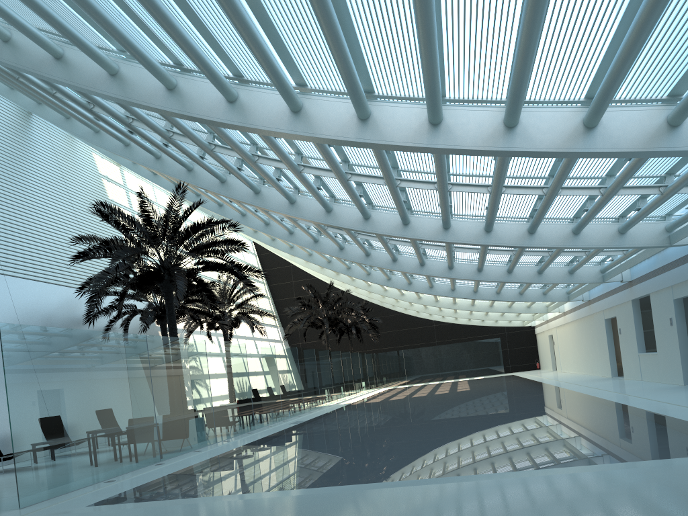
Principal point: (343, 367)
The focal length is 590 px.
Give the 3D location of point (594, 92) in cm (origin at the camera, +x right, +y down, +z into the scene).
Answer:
(306, -336, 716)

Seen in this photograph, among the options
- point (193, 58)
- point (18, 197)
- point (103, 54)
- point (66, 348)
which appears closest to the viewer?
point (193, 58)

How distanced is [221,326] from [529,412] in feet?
57.2

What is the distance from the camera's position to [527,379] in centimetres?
3007

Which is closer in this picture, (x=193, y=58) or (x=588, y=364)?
(x=193, y=58)

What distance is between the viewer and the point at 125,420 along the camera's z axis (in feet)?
36.1

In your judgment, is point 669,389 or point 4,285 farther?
point 4,285

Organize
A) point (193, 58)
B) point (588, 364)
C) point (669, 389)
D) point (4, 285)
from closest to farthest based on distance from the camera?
1. point (193, 58)
2. point (669, 389)
3. point (4, 285)
4. point (588, 364)

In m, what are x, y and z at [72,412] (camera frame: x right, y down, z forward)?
(-4.43, 0.74, 9.56)

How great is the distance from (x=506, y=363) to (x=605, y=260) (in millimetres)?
25170

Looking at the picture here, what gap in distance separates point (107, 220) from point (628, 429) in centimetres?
1235

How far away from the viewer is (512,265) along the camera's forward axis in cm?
1777

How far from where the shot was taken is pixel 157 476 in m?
10.3

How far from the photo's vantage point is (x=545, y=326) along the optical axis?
123 feet

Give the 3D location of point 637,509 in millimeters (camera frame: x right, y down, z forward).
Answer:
(2321, 1126, 4626)

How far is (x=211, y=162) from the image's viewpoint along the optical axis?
584 inches

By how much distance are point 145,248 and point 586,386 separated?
14.3 metres

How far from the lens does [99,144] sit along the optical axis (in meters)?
15.4

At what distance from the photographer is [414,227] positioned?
45.4ft

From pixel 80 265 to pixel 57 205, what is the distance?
241 cm

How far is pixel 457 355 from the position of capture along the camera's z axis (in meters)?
42.7

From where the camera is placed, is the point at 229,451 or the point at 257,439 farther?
the point at 257,439

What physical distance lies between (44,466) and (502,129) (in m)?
8.05
